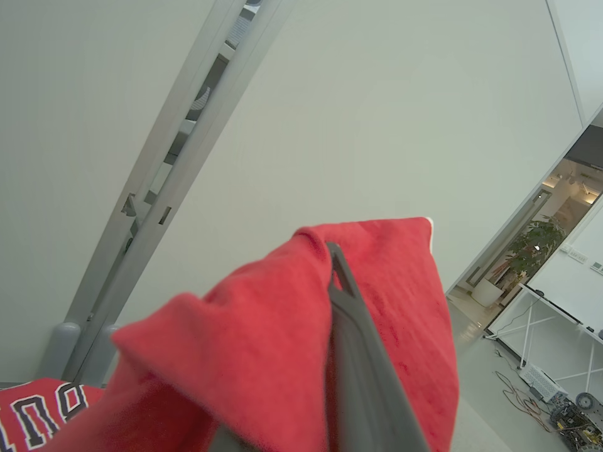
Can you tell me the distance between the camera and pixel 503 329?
3.13 meters

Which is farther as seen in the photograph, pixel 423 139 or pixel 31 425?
pixel 423 139

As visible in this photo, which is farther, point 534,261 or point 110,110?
point 534,261

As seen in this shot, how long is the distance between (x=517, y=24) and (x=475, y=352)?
9.340ft

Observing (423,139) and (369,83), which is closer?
(369,83)

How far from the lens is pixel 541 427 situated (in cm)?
204.5

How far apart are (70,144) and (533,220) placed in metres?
5.01

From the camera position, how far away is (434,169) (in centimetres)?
72.3

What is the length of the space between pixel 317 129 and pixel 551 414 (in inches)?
115.51

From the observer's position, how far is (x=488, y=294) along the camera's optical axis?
4143 mm

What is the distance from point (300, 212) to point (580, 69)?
2.715ft

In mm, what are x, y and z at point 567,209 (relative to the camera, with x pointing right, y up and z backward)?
(3319, 199, -3668)

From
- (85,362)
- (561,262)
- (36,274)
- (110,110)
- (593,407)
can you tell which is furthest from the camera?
(561,262)

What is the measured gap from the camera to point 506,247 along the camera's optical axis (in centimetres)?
422.9

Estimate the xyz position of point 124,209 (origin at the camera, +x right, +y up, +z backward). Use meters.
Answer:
(-0.274, 0.025, -0.478)

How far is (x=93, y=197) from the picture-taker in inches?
17.65

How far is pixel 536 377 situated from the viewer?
257.5cm

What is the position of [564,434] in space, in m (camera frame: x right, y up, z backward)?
(1.822, -1.443, -1.989)

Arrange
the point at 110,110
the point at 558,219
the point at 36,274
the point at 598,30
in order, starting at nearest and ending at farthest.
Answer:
1. the point at 110,110
2. the point at 36,274
3. the point at 598,30
4. the point at 558,219

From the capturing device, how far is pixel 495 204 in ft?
3.04

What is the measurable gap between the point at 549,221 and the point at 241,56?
4719mm

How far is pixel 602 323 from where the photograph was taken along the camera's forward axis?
2.38 metres

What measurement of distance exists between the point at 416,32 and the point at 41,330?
81.0 centimetres
